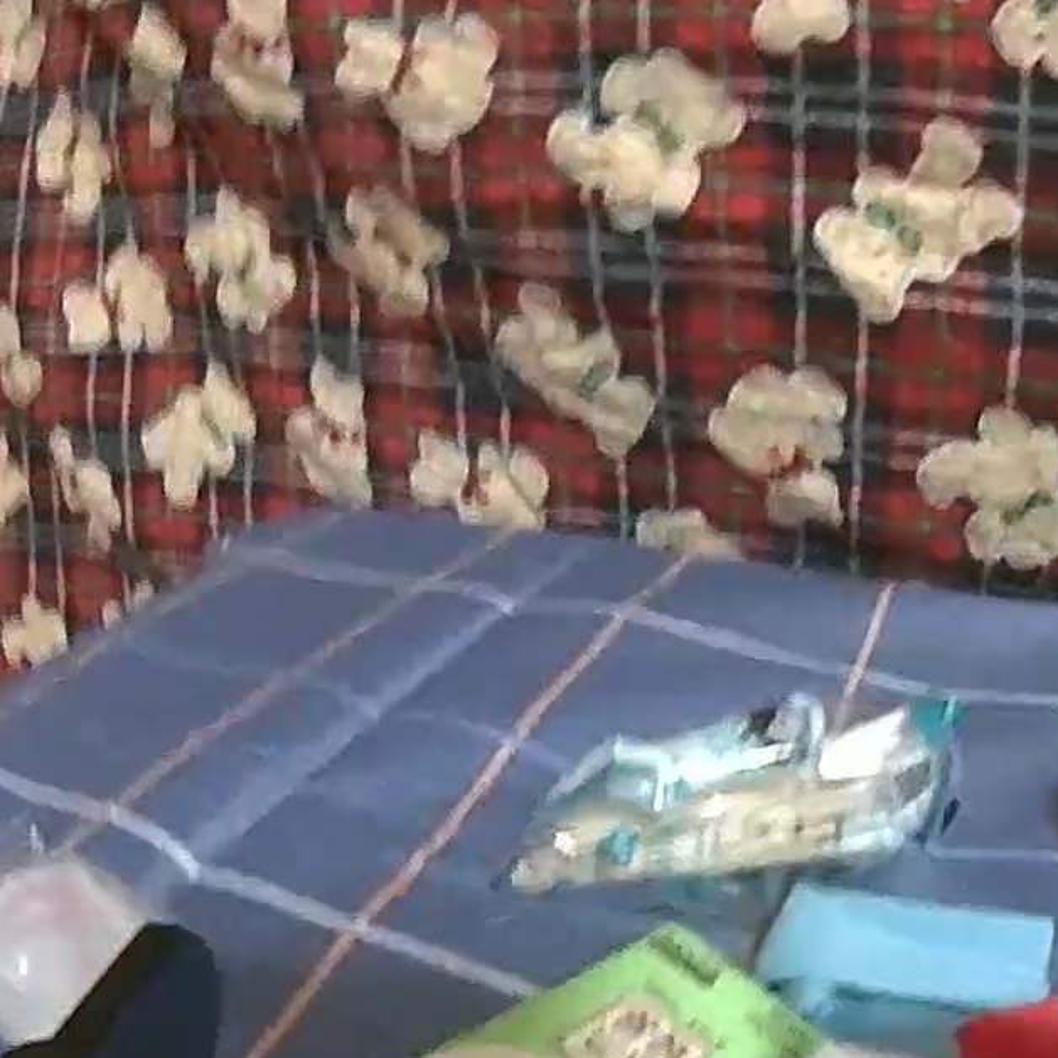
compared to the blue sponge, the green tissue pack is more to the left in this shot.
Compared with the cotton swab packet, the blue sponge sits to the right in the photo.
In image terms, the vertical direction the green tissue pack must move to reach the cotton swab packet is up.
